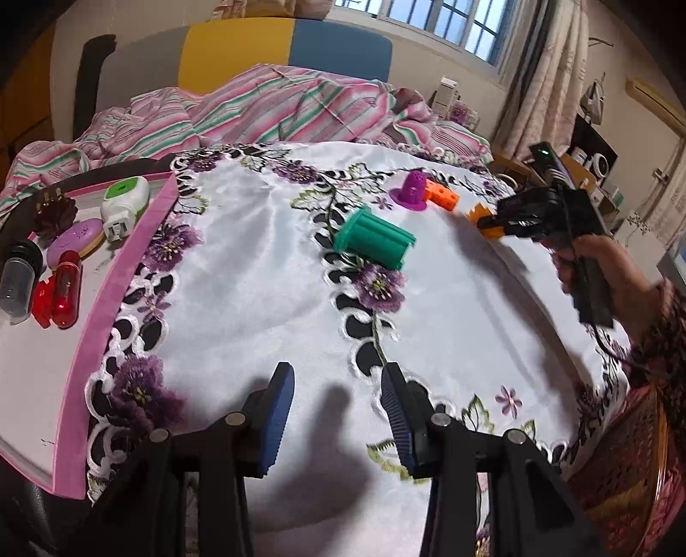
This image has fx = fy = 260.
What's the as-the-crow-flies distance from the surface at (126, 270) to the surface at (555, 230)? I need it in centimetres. 41.6cm.
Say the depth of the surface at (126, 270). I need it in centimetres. 15.4cm.
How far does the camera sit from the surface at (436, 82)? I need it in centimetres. 95.5cm.
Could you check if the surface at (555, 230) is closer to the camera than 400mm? Yep.
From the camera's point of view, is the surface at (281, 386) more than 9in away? Nope.
